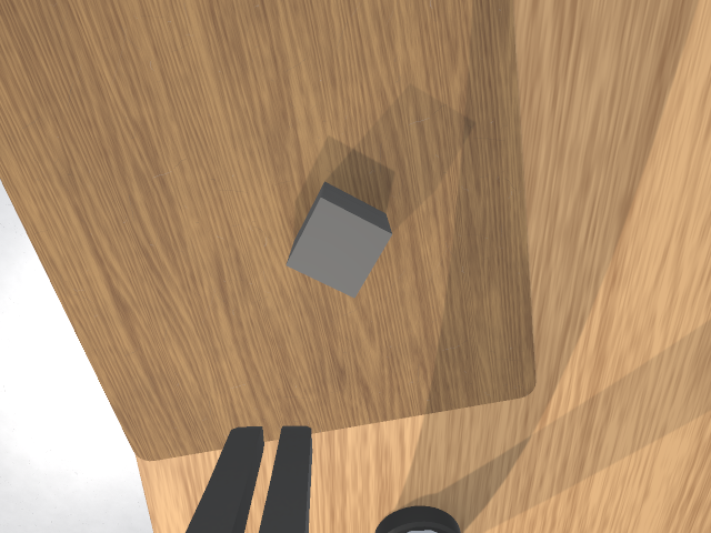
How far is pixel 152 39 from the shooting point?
29.6cm

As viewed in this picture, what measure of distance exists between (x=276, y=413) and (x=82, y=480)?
119.5cm

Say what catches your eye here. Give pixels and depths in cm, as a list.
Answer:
- block (340, 240): 29.5 cm

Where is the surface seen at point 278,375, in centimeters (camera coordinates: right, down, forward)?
(-6.7, 9.5, 39.3)

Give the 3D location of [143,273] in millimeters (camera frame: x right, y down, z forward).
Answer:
(-166, 6, 356)

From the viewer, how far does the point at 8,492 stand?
4.193 feet

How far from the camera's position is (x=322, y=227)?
0.955 feet

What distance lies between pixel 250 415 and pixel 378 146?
0.26m

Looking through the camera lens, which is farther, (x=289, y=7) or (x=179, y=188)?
(x=179, y=188)

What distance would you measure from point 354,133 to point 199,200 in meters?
0.12

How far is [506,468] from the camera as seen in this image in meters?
0.44

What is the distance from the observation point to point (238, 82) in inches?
12.07

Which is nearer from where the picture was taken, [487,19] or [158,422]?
[487,19]

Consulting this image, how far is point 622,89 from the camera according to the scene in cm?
31.3

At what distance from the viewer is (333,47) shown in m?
0.30

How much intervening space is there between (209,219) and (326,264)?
0.344ft

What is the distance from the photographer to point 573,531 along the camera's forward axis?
18.54 inches

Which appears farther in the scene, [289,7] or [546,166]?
[546,166]
